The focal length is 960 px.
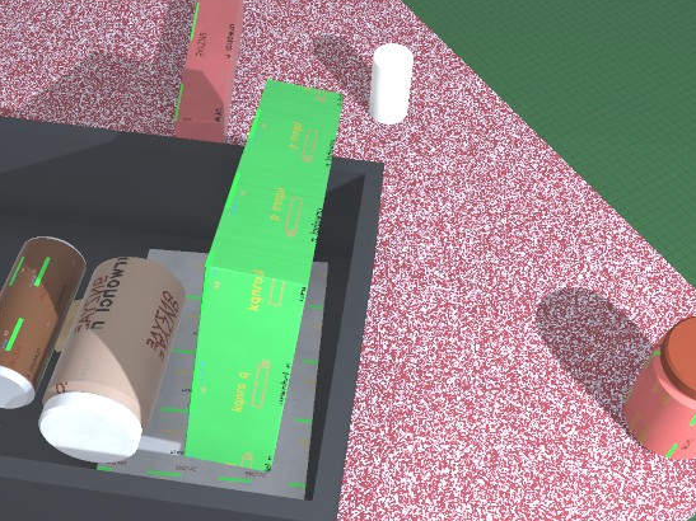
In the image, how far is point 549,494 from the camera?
2.398ft

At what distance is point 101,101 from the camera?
0.957m

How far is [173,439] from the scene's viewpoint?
0.732m

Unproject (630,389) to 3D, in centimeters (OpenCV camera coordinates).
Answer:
(22.6, 10.3, 76.8)

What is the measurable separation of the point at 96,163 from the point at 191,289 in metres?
0.132

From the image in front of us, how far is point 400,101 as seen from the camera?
927 millimetres

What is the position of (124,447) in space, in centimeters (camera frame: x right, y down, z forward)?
(-15.9, 13.3, 67.5)

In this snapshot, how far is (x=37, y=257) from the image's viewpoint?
0.740 m

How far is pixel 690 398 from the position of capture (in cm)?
68.3

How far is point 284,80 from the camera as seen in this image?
3.224 ft

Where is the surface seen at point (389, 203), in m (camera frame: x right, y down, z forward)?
(0.039, -0.053, 0.892)

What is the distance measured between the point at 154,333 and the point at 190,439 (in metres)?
0.105

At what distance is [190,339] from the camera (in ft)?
2.572

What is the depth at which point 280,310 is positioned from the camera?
55.8 cm
